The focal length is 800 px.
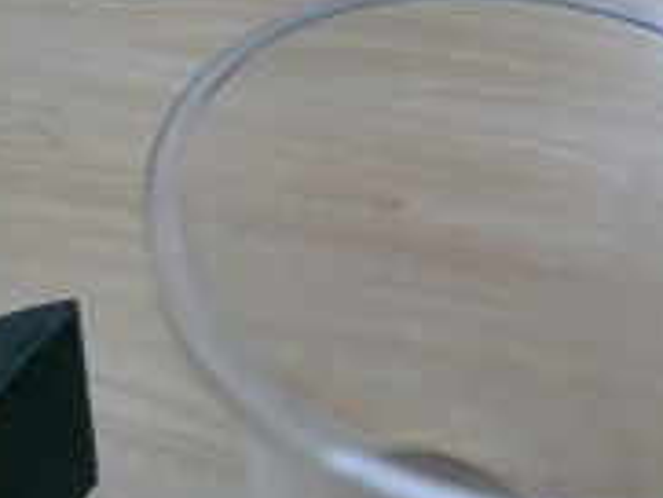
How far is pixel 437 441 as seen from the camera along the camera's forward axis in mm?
157

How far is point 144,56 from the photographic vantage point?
25.0 centimetres

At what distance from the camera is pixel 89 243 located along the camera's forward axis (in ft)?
0.645

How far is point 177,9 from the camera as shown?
269 millimetres

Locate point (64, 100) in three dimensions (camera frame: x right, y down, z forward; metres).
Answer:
(-0.076, -0.042, 0.234)

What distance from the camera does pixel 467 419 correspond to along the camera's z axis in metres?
0.156

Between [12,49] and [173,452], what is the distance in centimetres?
15.1

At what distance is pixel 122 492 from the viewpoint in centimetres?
15.3

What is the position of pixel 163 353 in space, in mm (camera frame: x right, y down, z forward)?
(-36, 23, 175)

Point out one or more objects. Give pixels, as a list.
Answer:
- clear plastic cup [536,261]

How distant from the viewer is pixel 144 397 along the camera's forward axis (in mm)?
168

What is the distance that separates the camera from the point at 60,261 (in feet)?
0.630
